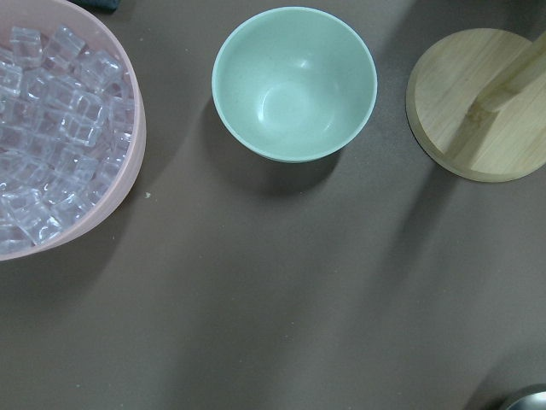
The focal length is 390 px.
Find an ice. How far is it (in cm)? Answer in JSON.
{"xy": [26, 40], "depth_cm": 32.1}
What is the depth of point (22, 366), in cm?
33.6
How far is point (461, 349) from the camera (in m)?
0.337
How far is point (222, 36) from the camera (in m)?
0.392
